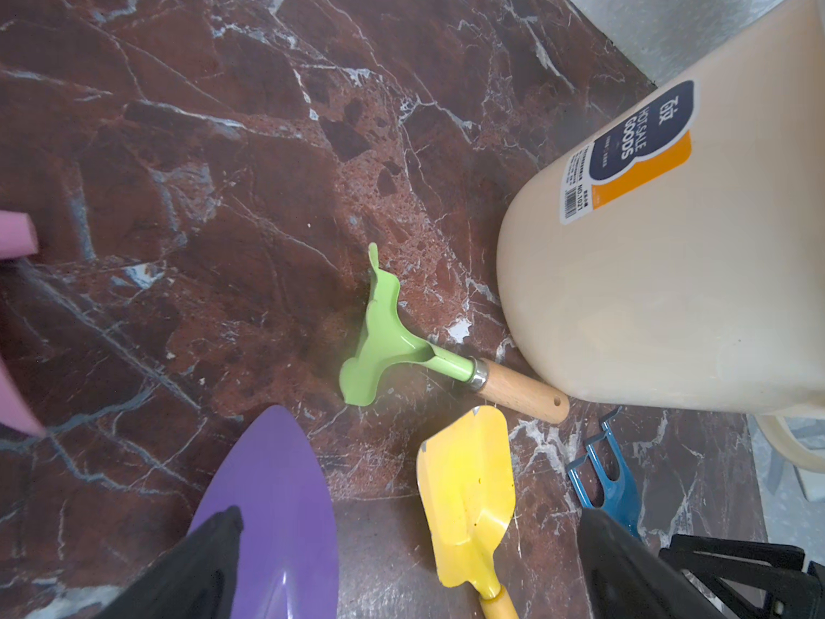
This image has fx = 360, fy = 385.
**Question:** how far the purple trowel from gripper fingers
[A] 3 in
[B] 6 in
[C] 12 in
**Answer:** A

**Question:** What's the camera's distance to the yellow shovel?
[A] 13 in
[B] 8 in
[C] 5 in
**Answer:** B

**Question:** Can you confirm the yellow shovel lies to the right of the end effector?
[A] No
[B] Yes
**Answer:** B

